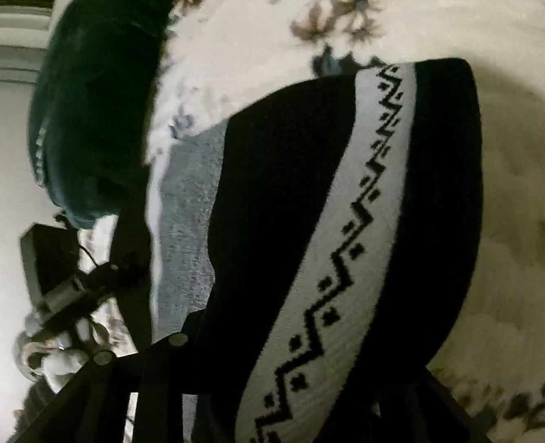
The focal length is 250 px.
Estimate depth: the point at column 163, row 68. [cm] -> 35.0 centimeters.
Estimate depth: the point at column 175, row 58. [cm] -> 32.7 centimeters.
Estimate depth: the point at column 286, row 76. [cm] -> 19.8 centimeters.
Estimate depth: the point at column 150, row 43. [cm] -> 34.9 centimeters.
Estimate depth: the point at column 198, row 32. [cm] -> 28.5 centimeters.
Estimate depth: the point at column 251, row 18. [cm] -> 22.0 centimeters.
